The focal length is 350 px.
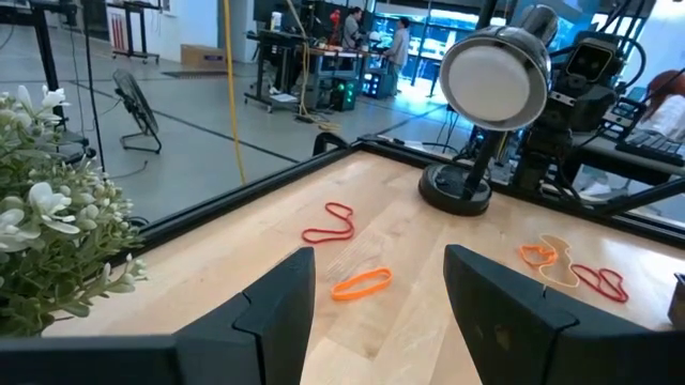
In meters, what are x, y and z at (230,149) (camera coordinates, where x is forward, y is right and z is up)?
(3.278, -1.086, 0.450)

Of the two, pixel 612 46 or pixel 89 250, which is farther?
pixel 612 46

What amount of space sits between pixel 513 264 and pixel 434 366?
23.5 cm

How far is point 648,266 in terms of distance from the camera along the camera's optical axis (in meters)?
0.52

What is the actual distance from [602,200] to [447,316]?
1.760ft

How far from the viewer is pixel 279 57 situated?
4809 millimetres

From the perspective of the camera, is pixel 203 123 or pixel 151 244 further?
pixel 203 123

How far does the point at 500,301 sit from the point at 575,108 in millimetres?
466

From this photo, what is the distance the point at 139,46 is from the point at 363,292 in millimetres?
6375

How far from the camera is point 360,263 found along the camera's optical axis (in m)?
0.40

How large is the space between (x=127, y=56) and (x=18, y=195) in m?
6.40

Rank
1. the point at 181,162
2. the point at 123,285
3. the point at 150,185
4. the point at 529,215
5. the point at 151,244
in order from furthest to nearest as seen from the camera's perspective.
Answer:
the point at 181,162, the point at 150,185, the point at 529,215, the point at 151,244, the point at 123,285

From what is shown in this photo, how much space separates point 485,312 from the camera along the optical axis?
0.263 feet

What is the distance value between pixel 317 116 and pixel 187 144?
208.6 centimetres

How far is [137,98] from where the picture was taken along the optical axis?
2.90 metres

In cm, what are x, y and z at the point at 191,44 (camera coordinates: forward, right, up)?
(564.1, -253.1, 249.9)

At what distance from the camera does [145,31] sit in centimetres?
524.4

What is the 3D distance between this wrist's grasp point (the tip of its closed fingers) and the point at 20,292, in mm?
147

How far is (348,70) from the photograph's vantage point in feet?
16.51

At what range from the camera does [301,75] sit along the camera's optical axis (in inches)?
193.71

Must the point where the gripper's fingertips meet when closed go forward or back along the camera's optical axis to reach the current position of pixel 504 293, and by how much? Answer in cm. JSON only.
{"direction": "back", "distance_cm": 3.7}

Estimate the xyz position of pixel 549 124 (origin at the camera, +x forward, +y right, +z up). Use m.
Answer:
(0.628, 0.373, 0.132)

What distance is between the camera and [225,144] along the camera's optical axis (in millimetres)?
3341

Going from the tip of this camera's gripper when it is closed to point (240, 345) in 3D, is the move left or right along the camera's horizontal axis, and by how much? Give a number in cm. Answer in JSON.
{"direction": "left", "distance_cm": 2.6}

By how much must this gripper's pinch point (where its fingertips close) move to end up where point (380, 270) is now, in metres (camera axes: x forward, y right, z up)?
(0.286, 0.030, -0.065)

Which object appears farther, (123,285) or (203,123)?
(203,123)

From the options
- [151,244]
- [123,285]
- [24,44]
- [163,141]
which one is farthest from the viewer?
[24,44]
